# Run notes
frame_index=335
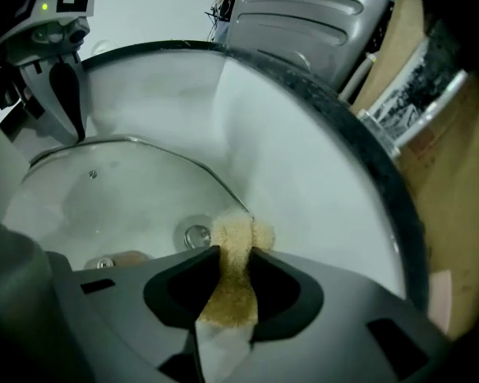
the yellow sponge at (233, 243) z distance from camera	10.4 centimetres
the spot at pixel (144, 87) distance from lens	11.4 centimetres
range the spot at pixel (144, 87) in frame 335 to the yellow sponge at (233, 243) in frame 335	23.0 centimetres
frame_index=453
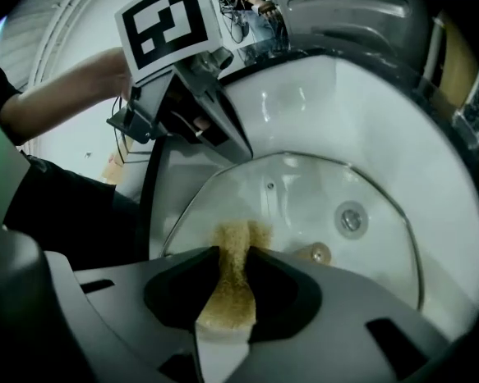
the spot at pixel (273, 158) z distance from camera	20.4 centimetres
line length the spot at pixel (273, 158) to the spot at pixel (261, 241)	14.1 centimetres
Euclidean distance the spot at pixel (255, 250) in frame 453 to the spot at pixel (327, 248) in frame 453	12.5 centimetres
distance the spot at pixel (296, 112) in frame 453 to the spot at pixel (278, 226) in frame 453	19.2 centimetres
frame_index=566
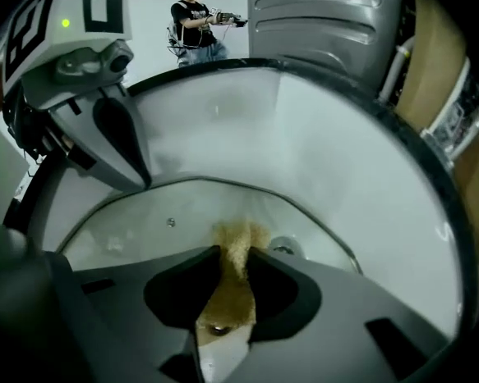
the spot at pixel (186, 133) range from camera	15.3 centimetres
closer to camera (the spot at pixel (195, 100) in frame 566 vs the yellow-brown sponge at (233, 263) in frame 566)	The yellow-brown sponge at (233, 263) in frame 566
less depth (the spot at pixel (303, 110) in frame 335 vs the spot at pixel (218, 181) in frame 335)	The spot at pixel (303, 110) in frame 335
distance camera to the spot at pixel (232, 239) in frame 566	11.4 centimetres
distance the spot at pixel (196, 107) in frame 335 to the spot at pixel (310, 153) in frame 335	17.9 centimetres
